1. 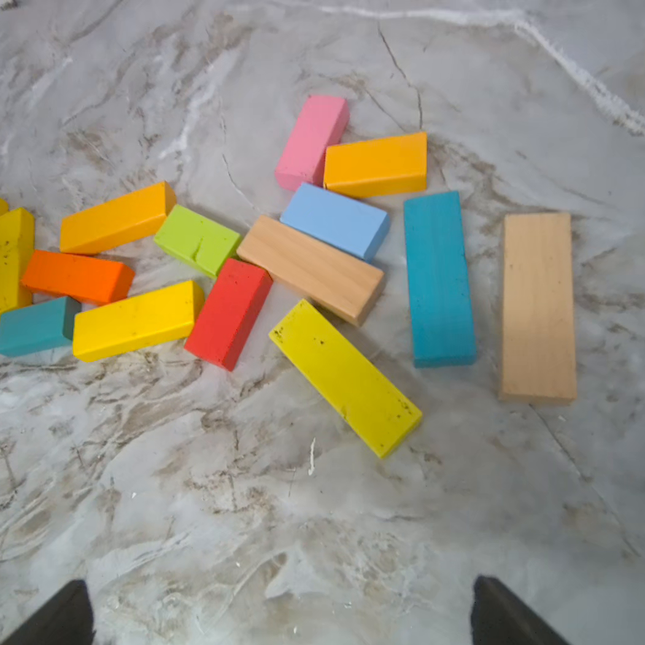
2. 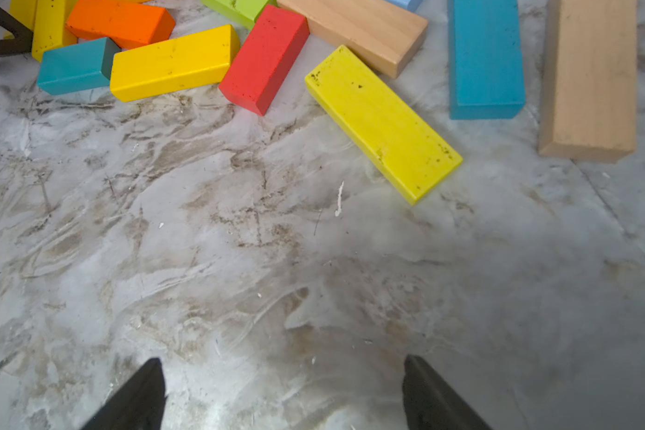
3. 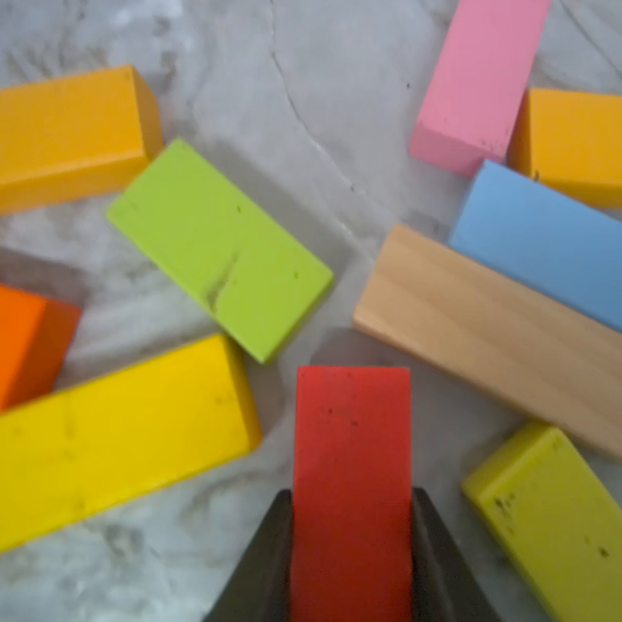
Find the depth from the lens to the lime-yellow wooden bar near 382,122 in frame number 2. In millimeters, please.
Approximately 160 mm.
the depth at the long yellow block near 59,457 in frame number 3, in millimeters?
Its depth is about 85 mm.
